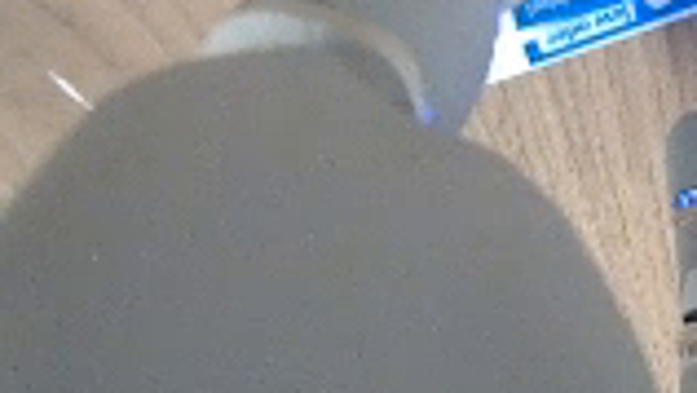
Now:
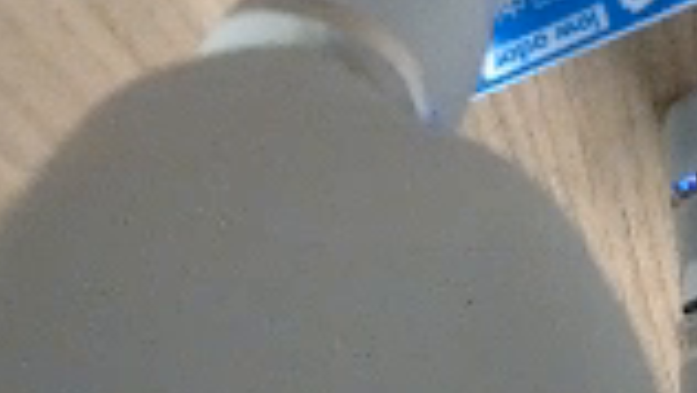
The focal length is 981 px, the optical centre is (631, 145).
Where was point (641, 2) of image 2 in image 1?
[662, 2]
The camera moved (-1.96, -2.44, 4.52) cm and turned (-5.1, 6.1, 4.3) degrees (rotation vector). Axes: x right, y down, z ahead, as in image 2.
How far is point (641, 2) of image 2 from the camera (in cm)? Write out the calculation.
Match in image 1: (662, 2)
Lens distortion: small, but non-square pixels can throw off triangulation
Estimated depth ~ 15.9 cm
